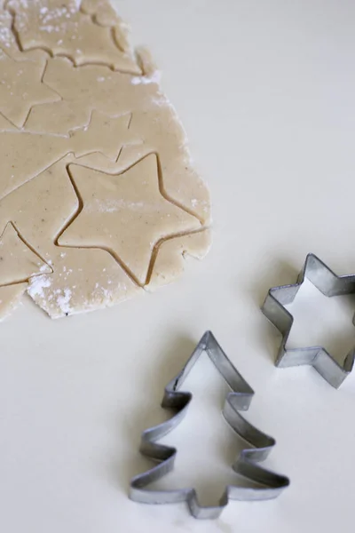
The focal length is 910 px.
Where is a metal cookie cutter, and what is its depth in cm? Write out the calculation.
Position in the image: (236, 424)
Edges: (201, 516), (211, 333)
Apparent size = √((211 − 201)² + (516 − 333)²) = 183 px
Actual size ≈ 8.2 cm
Depth = focal length × actual size ÷ apparent size = 910 × 8.2 ÷ 183 = 40.8 cm
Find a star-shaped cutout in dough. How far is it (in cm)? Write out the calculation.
Position in the image: (125, 214)
Edges: (82, 202), (200, 226)
Apparent size = √((200 − 82)² + (226 − 202)²) = 120 px
Actual size ≈ 6.2 cm
Depth = focal length × actual size ÷ apparent size = 910 × 6.2 ÷ 120 = 47.0 cm
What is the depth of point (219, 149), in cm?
51.1
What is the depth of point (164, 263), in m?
0.46
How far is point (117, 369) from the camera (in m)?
0.43
